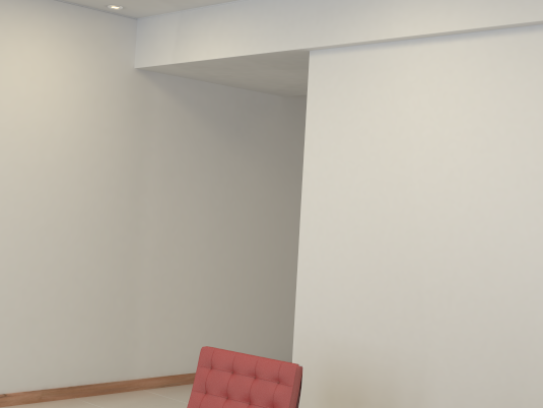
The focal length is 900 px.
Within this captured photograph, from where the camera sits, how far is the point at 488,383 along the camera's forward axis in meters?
5.28

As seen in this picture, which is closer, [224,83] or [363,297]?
[363,297]

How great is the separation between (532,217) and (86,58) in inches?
153

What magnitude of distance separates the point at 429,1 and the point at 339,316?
2134 millimetres

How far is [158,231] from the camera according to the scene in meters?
7.90

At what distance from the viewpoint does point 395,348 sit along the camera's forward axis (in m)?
5.74

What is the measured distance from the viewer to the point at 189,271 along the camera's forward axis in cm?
818

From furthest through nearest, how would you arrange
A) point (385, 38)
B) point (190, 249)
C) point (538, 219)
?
point (190, 249) > point (385, 38) > point (538, 219)

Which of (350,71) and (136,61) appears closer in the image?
(350,71)

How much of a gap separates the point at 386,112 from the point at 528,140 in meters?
1.03

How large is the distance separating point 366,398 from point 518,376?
1094 mm

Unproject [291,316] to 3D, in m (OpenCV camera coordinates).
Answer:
(0.20, 1.13, 9.19)

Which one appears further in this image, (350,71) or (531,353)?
(350,71)

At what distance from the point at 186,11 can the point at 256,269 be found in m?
2.77

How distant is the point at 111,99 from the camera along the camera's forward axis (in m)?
7.47

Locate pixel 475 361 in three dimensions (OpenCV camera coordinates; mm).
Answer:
(1190, 919, 5347)

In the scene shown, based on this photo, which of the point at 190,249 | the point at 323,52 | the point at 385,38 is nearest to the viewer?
the point at 385,38

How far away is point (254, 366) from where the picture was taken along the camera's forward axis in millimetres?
4917

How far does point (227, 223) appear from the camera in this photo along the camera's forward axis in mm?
8496

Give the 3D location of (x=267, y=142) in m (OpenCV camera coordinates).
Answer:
(-0.04, -0.61, 8.85)

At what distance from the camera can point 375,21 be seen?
5858 millimetres

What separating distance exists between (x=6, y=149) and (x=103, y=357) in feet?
6.39

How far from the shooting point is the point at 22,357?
698 cm
